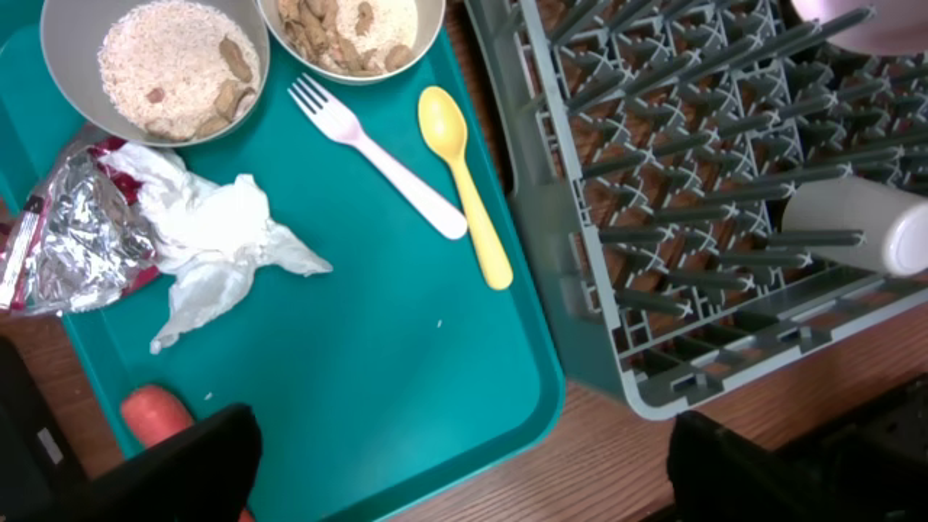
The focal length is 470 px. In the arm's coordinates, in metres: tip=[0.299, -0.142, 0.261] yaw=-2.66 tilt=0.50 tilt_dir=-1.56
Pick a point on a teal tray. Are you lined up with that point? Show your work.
Teal tray: pixel (379, 364)
Going straight down, the gripper lands at: (378, 301)
Error right in the picture ≈ 0.001 m
Error up in the picture ≈ -0.048 m
Picture right, in the arm's axes = (cos(yaw), sin(yaw)) = (cos(-2.66), sin(-2.66)) = (-0.886, -0.463)
Picture up, in the arm's axes = (-sin(yaw), cos(yaw)) = (0.463, -0.886)
Move = error right × picture right + error up × picture up = 0.001 × (-0.886, -0.463) + (-0.048) × (0.463, -0.886) = (-0.023, 0.042) m
Target = tip + move = (0.299, -0.142) + (-0.023, 0.042) = (0.276, -0.100) m
Distance to move = √((-0.023)² + 0.042²) = 0.048 m
Lined up (within 0.02 m)? 0.048 ≥ 0.02, so no
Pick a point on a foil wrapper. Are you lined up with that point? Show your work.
Foil wrapper: pixel (65, 234)
Going straight down, the gripper lands at: (378, 301)
Error right in the picture ≈ -0.184 m
Error up in the picture ≈ 0.044 m
Picture right, in the arm's axes = (cos(yaw), sin(yaw)) = (cos(-2.66), sin(-2.66)) = (-0.886, -0.463)
Picture up, in the arm's axes = (-sin(yaw), cos(yaw)) = (0.463, -0.886)
Move = error right × picture right + error up × picture up = -0.184 × (-0.886, -0.463) + 0.044 × (0.463, -0.886) = (0.183, 0.046) m
Target = tip + move = (0.299, -0.142) + (0.183, 0.046) = (0.482, -0.096) m
Distance to move = √(0.183² + 0.046²) = 0.189 m
Lined up (within 0.02 m)? 0.189 ≥ 0.02, so no
